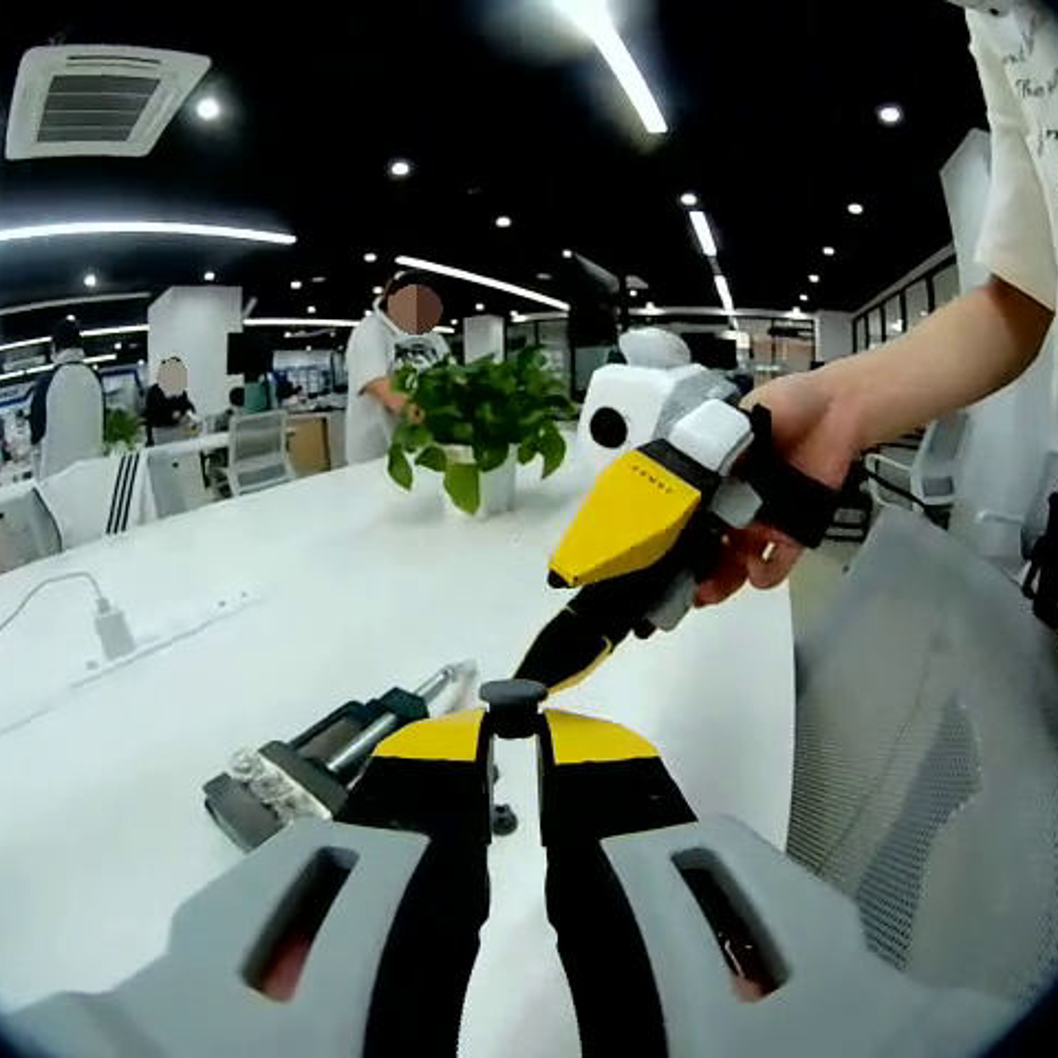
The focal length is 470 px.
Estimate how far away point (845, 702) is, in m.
0.247
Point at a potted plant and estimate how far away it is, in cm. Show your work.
Position in the image: (477, 419)
Endpoints: (391, 449), (557, 422)
Size in the image = sqrt((557 - 391)**2 + (449 - 422)**2) = 168 px
Physical size ~ 28.5 cm
Depth = focal length * physical size / size in the image = 470 * 28.5 / 168 = 79.7 cm
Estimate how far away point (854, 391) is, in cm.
18.3
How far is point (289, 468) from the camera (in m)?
3.097
